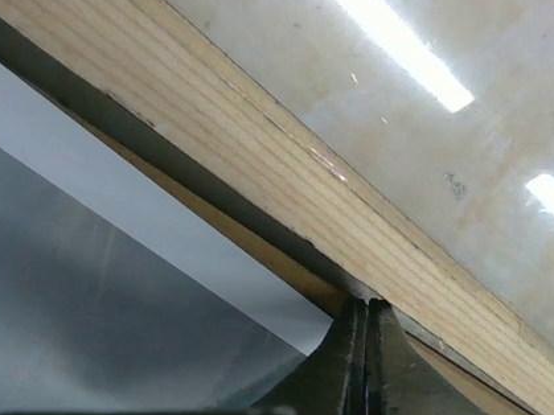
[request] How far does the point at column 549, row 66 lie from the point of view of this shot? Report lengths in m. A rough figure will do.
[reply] 0.15 m
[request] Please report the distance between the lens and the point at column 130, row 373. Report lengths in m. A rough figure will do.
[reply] 0.14 m
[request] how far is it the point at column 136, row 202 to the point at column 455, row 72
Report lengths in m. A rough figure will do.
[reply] 0.08 m
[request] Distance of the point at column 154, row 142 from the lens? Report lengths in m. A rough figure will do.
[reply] 0.12 m
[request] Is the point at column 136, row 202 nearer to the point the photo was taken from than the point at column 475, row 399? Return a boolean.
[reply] True
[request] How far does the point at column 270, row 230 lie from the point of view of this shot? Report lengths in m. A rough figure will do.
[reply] 0.13 m
